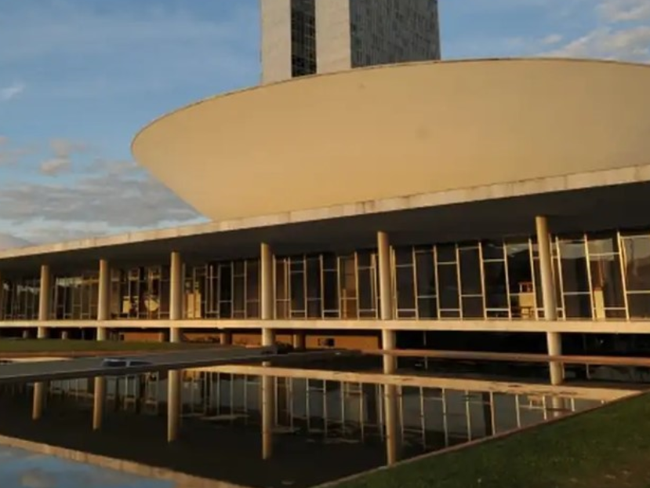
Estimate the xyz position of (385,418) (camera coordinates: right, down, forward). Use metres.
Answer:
(1.07, 3.09, 11.59)

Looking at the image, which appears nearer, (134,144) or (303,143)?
(303,143)

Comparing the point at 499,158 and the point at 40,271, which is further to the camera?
the point at 40,271

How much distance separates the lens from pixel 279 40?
79725mm

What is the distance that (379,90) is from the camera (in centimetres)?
2666

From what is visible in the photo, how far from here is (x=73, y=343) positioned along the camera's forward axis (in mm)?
32764

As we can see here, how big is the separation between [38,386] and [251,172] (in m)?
16.4

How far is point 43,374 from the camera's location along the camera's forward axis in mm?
18364

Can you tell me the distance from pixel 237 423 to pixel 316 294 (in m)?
22.0

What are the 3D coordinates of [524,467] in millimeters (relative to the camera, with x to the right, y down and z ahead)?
(2080, 2336, 6782)

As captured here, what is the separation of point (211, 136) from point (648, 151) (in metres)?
19.3

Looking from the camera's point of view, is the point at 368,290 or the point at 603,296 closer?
the point at 603,296

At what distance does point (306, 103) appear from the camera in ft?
91.5

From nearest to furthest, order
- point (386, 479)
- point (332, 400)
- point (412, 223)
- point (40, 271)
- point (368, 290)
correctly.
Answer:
point (386, 479) < point (332, 400) < point (412, 223) < point (368, 290) < point (40, 271)

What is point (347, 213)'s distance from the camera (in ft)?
75.6

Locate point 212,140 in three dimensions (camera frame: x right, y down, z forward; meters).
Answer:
(-5.36, -4.95, 31.28)

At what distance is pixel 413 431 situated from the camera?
1027cm

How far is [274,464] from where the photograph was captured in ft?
27.4

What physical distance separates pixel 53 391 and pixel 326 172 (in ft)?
53.6

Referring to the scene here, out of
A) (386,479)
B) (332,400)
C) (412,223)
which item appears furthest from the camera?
(412,223)

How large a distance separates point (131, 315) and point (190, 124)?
53.4 ft

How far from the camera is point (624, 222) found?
2390 cm

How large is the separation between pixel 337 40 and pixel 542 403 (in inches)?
2703
